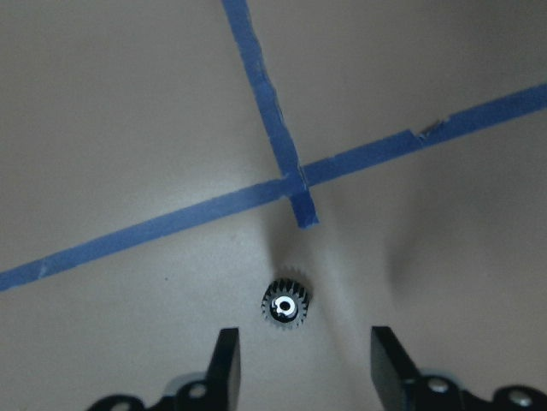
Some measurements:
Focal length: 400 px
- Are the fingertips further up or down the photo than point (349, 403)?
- up
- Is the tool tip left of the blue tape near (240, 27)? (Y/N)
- N
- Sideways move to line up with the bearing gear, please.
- 7 mm to the left
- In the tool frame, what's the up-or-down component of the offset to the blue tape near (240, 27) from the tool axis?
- 133 mm up
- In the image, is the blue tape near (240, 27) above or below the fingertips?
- above
